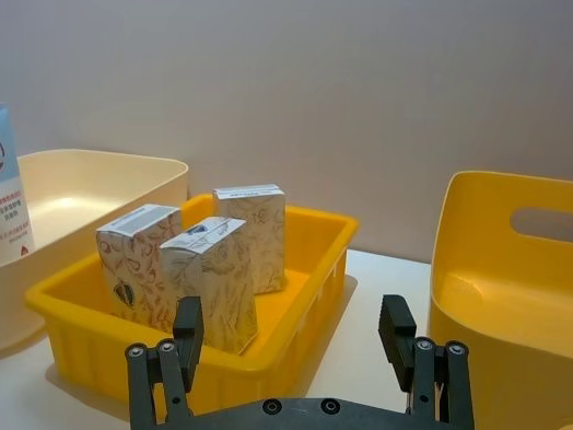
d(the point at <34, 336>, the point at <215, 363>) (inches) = 8
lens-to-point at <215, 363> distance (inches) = 9
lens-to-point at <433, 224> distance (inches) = 19
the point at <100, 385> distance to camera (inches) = 11
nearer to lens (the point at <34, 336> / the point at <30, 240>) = point at <34, 336>
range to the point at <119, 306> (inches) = 13
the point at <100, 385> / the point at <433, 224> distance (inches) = 15
